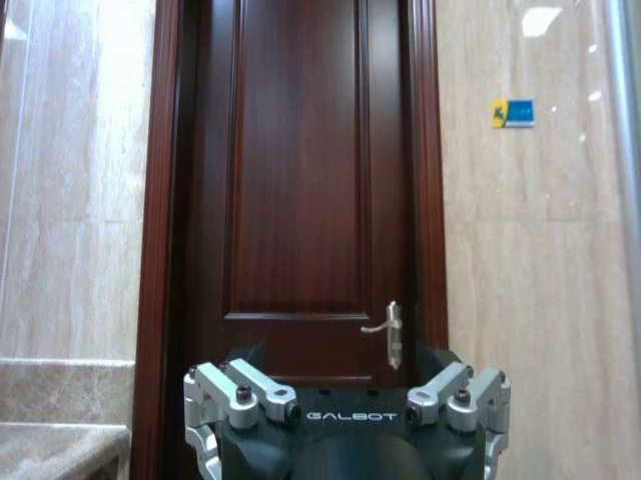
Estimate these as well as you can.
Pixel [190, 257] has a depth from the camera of 37.7 in.
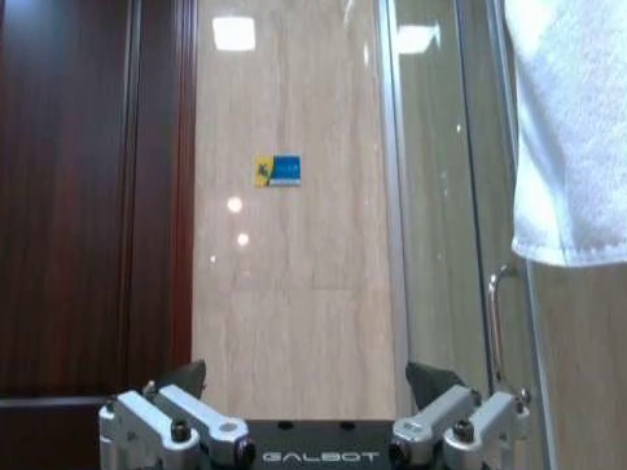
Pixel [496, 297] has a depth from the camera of 27.0 in.
